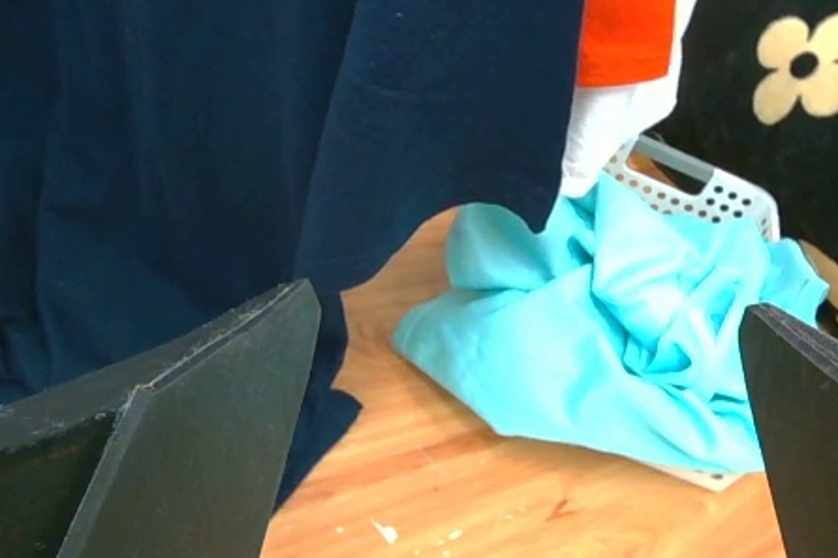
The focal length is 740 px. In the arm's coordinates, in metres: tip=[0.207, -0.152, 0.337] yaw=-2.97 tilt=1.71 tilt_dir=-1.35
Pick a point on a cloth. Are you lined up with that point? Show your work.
Cloth: pixel (583, 333)
Spot straight below the gripper: below the picture
Error right in the picture ~ 0.111 m
Error up in the picture ~ 0.201 m
Picture right, in the arm's axes = (cos(yaw), sin(yaw)) = (cos(-2.97), sin(-2.97)) = (-0.985, -0.171)
Picture up, in the arm's axes = (-sin(yaw), cos(yaw)) = (0.171, -0.985)
Move = error right * picture right + error up * picture up = 0.111 * (-0.985, -0.171) + 0.201 * (0.171, -0.985) = (-0.075, -0.217) m
Goal = tip + move = (0.207, -0.152) + (-0.075, -0.217) = (0.132, -0.369) m
Distance to move = sqrt((-0.075)**2 + (-0.217)**2) = 0.230 m
Lined up (within 0.02 m)? 0.230 >= 0.02, so no
